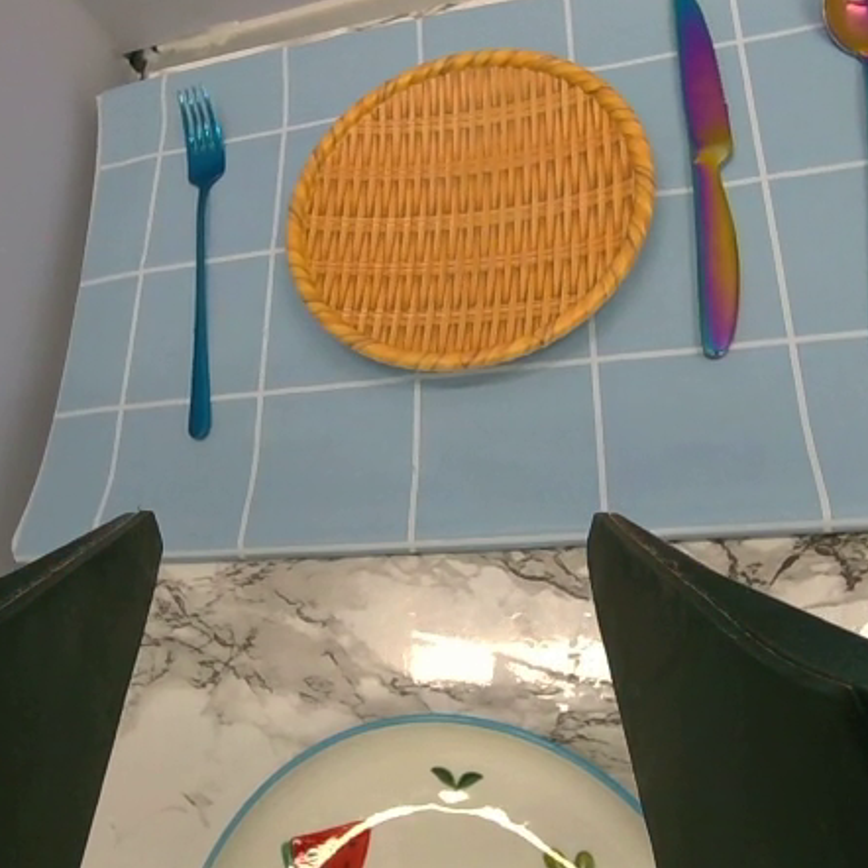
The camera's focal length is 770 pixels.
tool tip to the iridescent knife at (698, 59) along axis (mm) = 305
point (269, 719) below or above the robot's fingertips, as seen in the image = below
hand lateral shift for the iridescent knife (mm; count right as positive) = +153
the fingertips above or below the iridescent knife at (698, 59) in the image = below
